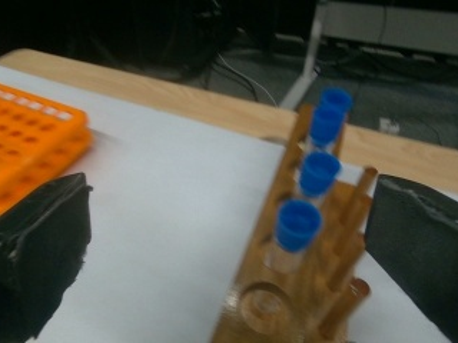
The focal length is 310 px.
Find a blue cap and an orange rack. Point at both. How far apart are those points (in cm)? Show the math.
Blue cap: at (298, 223), depth ≈ 12.4 cm
Orange rack: at (30, 133), depth ≈ 29.7 cm
Difference across the image ≈ 20.7 cm
Depth difference = 29.7 - 12.4 = 17.3 cm
Distance = √(difference across the image² + depth difference²) = √(20.7² + 17.3²) = 27.0 cm
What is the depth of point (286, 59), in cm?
184.5
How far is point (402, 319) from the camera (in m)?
0.204
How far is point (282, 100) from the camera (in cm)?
153.4
